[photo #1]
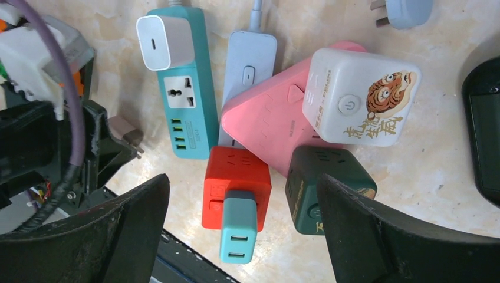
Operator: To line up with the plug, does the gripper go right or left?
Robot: left
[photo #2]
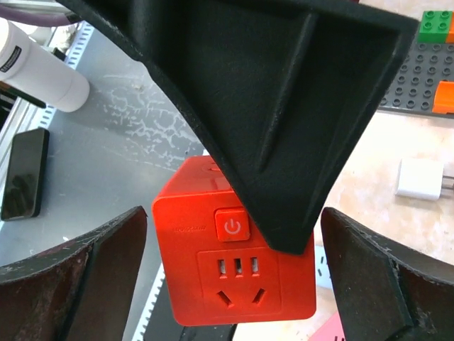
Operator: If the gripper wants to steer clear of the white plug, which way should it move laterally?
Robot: left
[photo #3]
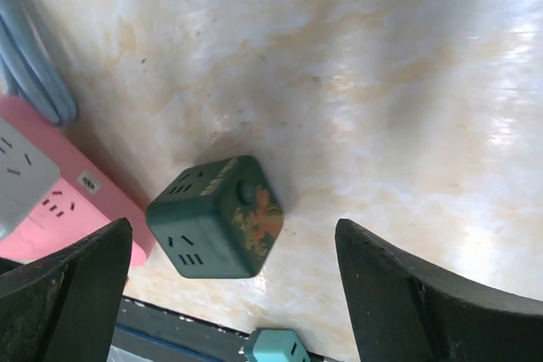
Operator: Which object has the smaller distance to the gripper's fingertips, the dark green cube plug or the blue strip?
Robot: dark green cube plug
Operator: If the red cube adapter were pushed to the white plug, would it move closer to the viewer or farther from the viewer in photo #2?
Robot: farther
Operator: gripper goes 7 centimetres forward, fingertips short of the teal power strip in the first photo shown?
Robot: Yes
